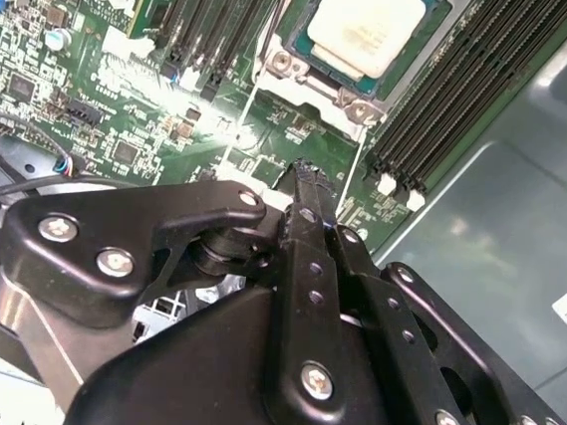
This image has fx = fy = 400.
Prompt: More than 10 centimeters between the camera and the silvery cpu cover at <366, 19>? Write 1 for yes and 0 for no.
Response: 1

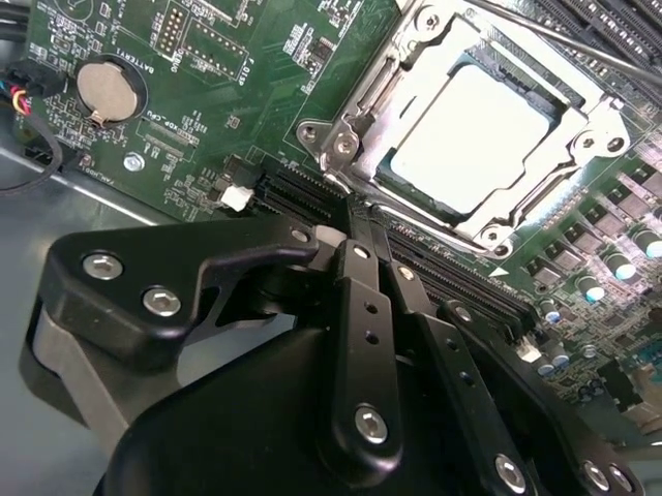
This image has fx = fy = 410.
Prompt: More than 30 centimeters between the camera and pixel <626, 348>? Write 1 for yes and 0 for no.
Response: 0

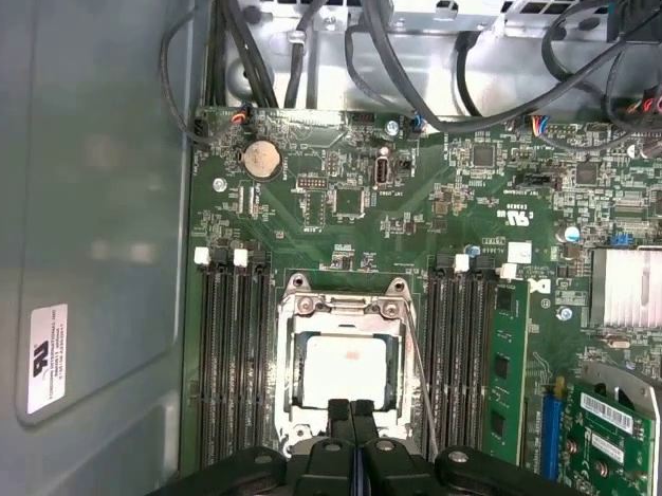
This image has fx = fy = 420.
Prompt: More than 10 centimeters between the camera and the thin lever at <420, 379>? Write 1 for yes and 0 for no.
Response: 1

